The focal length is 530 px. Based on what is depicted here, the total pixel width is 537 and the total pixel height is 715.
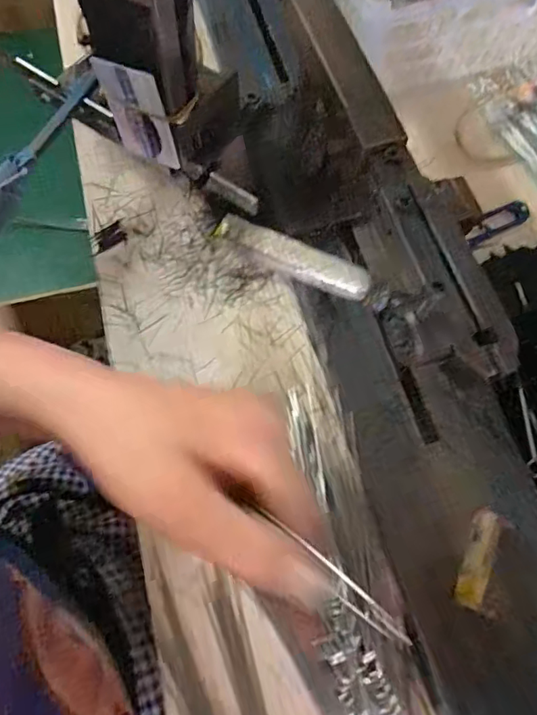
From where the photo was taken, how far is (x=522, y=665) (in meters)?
0.354

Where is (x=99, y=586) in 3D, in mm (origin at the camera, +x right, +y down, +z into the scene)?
(-121, 155, 402)

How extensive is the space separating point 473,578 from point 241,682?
15.9cm

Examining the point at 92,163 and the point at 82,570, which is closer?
the point at 82,570

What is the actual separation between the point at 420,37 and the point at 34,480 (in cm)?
50.7

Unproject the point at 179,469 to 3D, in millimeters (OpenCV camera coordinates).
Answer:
(-34, 38, 203)

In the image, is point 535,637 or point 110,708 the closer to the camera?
point 110,708

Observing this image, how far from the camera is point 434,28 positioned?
0.429m

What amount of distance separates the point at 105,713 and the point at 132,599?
0.119 meters

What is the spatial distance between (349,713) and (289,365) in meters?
0.215

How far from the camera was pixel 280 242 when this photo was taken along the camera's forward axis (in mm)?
267

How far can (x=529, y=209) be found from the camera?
1.543 ft

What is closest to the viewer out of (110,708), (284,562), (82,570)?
(284,562)

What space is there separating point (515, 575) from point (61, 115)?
1.508 ft

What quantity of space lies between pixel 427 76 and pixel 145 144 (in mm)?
301

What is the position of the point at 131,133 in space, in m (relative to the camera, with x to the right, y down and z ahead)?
(-0.107, -0.175, 0.378)

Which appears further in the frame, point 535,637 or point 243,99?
point 243,99

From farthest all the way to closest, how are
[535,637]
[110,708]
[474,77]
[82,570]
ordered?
[474,77], [82,570], [535,637], [110,708]

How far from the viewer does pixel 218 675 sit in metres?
0.375

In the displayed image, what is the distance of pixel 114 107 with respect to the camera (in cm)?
36.8

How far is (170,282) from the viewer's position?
447 millimetres

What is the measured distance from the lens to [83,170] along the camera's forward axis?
469 millimetres

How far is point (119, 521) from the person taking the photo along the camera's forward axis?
44.4 cm
